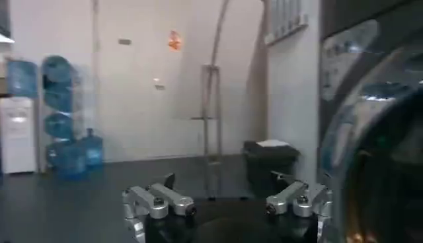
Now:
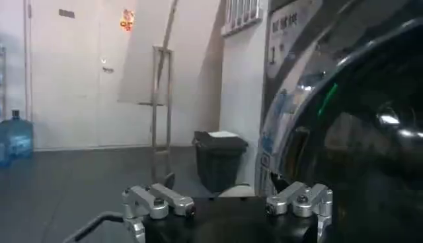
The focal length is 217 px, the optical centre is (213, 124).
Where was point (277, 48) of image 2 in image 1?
[331, 72]
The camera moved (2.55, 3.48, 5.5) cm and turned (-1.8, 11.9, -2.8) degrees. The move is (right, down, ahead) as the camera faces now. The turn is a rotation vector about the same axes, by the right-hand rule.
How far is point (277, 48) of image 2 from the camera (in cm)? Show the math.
In image 1: (331, 72)
Lens distortion: small
With the camera's turn undone = (331, 72) rotated by (1.8, -11.9, 2.8) degrees = (281, 74)
Disparity in y = 74 - 48 = 26 px
Pixels from centre = 74 - 124 = -50 px
Depth = (focal length * move down - pixels from centre * move ahead) / disparity = (217 * 3.48 - (-50) * 5.5) / 26 = (755.16 - (-275)) / 26 = 1030.16 / 26 = 39.6 cm
